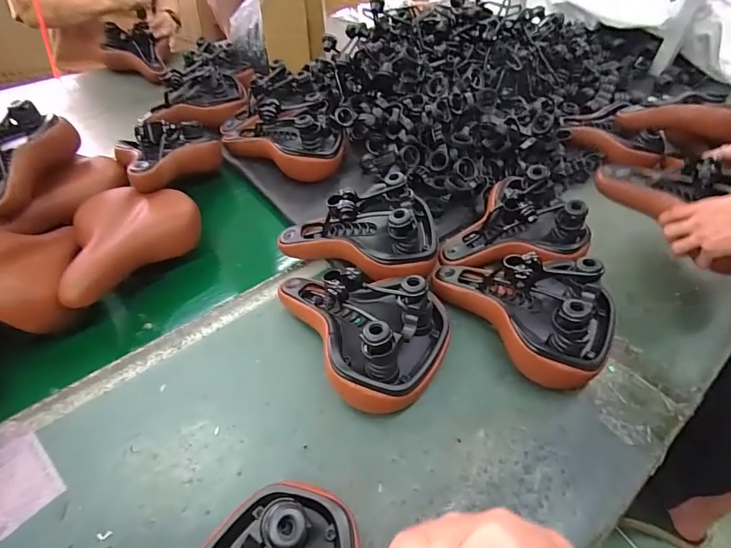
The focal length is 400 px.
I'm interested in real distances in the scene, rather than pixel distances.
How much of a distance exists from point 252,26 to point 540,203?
95.4 centimetres

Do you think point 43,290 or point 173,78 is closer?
point 43,290

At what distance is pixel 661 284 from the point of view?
69.9cm

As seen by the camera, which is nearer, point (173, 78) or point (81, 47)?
point (173, 78)

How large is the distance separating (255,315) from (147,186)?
287mm

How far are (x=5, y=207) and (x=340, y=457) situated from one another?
1.982ft

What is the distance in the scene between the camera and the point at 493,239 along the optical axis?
66.0 centimetres

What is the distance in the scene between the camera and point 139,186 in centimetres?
65.4

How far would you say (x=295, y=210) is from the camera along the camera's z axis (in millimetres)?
768

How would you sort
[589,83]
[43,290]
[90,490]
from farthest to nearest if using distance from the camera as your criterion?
[589,83]
[43,290]
[90,490]

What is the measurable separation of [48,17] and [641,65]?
1.684m

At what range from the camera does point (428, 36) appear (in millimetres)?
1002

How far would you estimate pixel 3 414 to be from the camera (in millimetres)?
528

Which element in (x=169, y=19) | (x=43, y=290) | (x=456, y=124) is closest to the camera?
(x=43, y=290)

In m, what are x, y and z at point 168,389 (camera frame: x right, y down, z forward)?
(-0.265, 0.155, 0.539)

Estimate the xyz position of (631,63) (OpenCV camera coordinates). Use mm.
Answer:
(803, -638, 1214)

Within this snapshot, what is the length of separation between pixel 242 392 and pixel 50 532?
0.231 m

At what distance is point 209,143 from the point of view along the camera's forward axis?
0.787 m

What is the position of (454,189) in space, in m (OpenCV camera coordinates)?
(0.163, -0.155, 0.733)

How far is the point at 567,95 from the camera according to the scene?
106.7cm

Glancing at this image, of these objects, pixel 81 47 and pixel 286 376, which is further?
pixel 81 47

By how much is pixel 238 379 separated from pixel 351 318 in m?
0.173

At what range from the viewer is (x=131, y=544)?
0.422m
